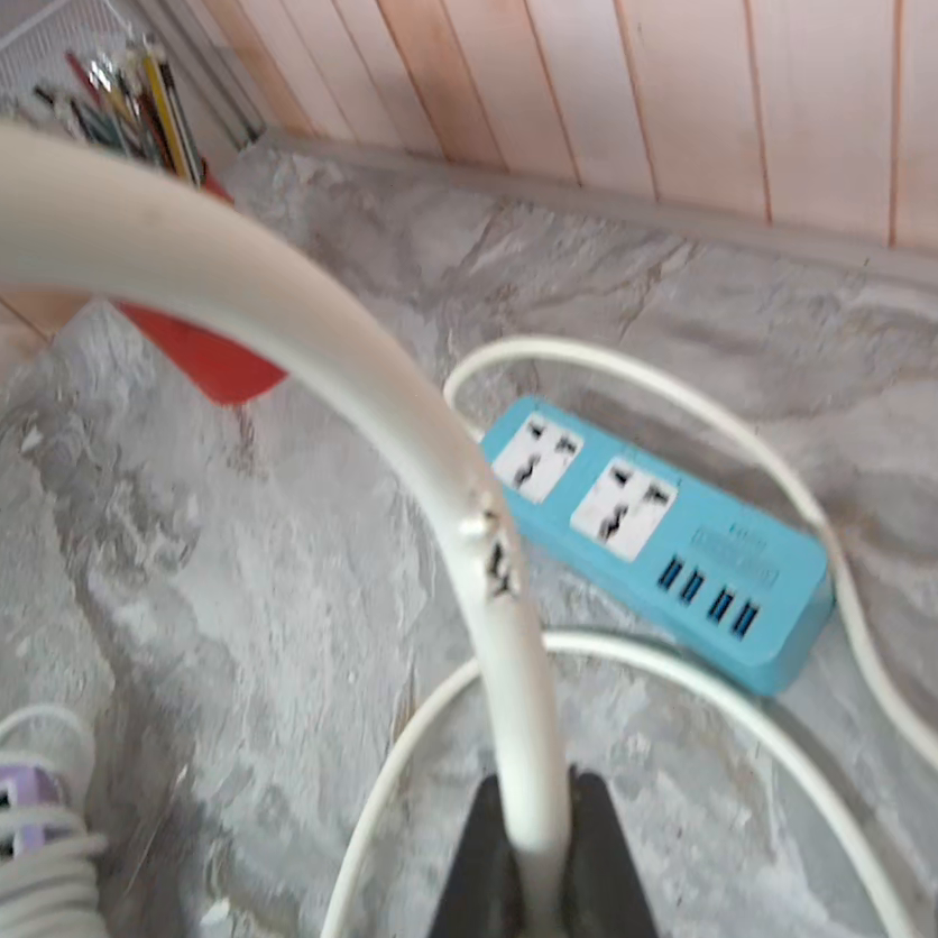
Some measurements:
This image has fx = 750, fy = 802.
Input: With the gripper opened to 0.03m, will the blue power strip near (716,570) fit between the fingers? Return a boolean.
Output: false
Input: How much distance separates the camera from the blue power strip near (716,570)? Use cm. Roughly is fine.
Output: about 28cm
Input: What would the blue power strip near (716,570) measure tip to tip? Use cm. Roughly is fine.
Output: about 16cm
